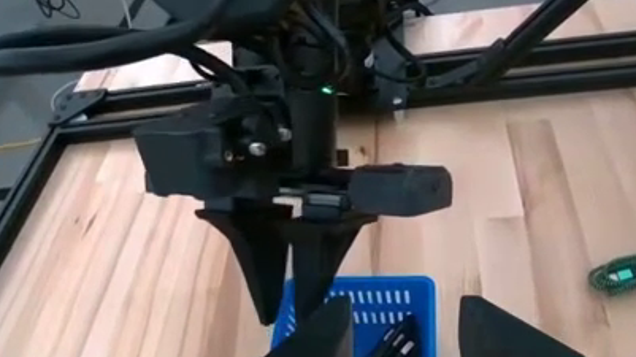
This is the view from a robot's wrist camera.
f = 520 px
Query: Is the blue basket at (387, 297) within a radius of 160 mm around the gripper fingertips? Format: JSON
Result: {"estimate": false}
